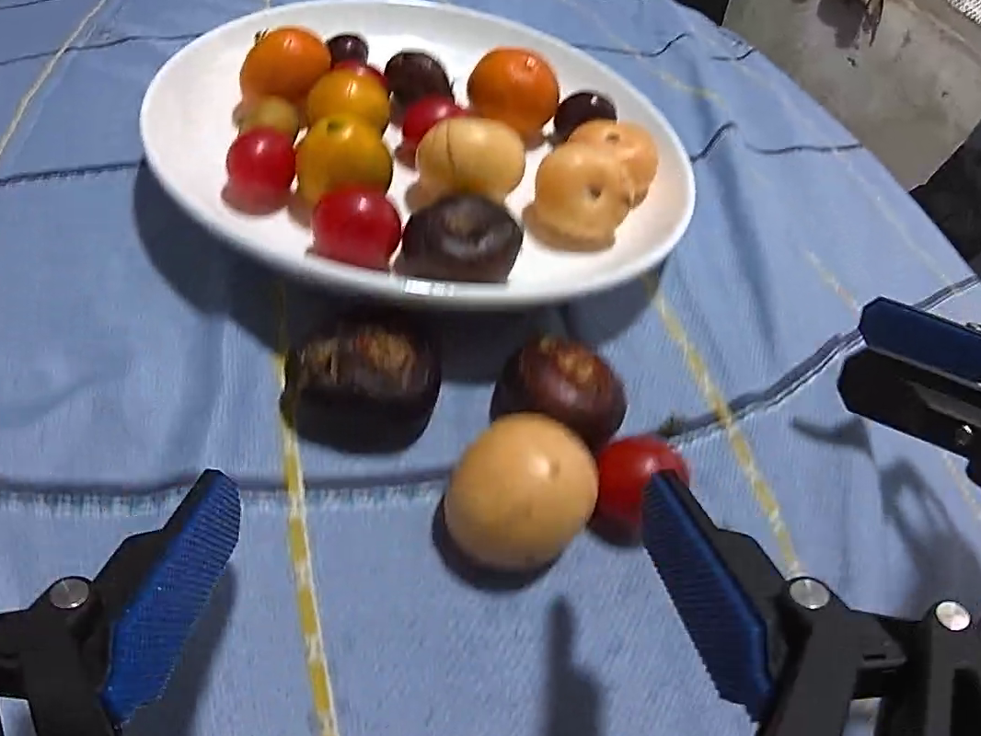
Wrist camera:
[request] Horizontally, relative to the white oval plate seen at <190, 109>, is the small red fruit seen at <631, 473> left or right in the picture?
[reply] right
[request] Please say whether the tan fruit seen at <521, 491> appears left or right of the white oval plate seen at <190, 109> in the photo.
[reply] right
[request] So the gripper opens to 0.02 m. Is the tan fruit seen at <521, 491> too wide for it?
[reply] Yes.
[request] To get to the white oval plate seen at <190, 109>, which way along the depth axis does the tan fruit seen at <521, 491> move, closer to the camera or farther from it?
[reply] farther
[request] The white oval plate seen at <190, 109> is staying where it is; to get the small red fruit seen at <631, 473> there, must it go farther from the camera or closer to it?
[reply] farther
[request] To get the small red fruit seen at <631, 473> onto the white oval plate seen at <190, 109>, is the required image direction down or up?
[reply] up
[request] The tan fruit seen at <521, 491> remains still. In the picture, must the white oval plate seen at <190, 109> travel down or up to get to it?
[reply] down
